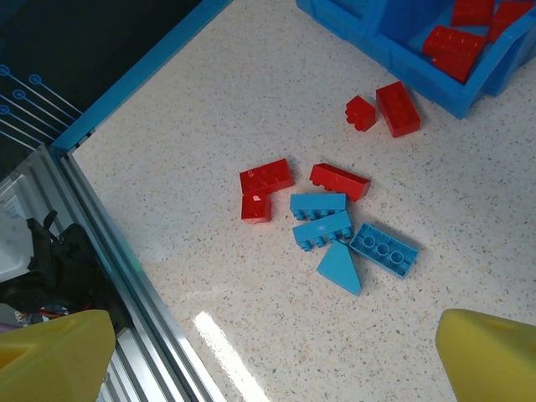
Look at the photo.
Approaching the blue bin near (389,29): gripper up or down in frame?
Up.
Assuming the light blue brick near (311,207) stays put, should the blue bin near (389,29) be carried down or up in the picture to reach it?
Down.
Which lateral direction should the end effector move to line up with the light blue brick near (311,207)?
Right.
Would you say the blue bin near (389,29) is to the right of my fingertips? (Y/N)
Y.
